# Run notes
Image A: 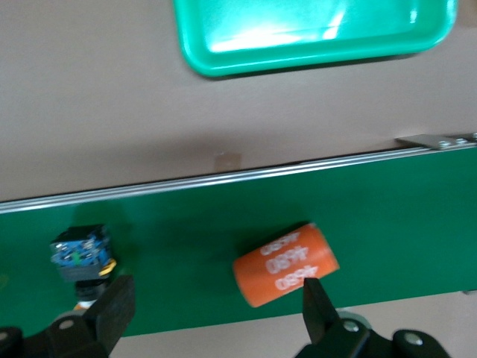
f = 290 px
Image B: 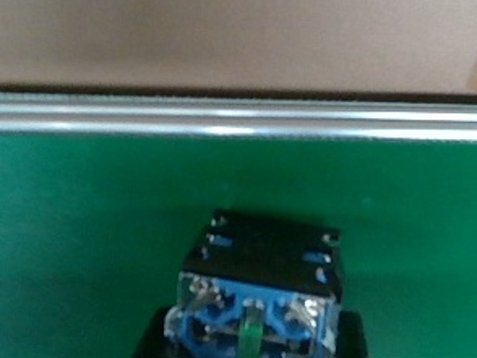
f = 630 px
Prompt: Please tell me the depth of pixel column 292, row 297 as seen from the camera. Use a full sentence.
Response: Pixel column 292, row 297 lies at roughly 0.135 m from the camera.

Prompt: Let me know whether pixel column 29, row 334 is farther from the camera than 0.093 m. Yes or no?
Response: yes

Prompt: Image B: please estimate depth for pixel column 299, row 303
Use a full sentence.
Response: Measured from the camera, pixel column 299, row 303 is 0.135 m away.

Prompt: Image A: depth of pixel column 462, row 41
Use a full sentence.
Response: The distance between the lens and pixel column 462, row 41 is 0.290 m.

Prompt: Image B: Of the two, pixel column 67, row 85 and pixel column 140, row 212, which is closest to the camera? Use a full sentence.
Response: Measured from the camera, the closer of pixel column 67, row 85 and pixel column 140, row 212 is pixel column 140, row 212.

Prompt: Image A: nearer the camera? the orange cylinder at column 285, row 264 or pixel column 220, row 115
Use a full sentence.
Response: From the camera's viewpoint, the closer of the orange cylinder at column 285, row 264 and pixel column 220, row 115 is the orange cylinder at column 285, row 264.

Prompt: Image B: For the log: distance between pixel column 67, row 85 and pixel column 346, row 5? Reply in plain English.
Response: Straight-line distance, pixel column 67, row 85 to pixel column 346, row 5: 0.102 m.

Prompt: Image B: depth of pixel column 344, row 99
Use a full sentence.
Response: The distance between the lens and pixel column 344, row 99 is 0.220 m.

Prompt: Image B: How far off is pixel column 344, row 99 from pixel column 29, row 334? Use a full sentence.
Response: A straight line from pixel column 29, row 334 to pixel column 344, row 99 would be 0.124 m long.

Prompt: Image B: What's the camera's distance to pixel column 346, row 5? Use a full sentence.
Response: The distance between the lens and pixel column 346, row 5 is 0.207 m.

